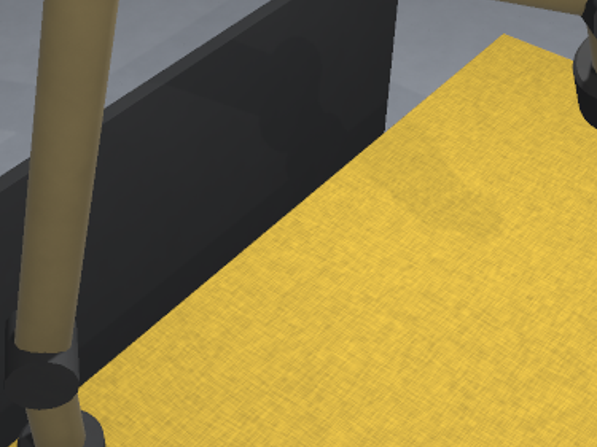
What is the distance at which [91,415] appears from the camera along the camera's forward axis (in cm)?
97.3

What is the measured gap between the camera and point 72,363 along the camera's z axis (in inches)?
33.43

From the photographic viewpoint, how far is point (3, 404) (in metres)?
1.261

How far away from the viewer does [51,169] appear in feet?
2.367

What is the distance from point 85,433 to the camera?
95.0 centimetres
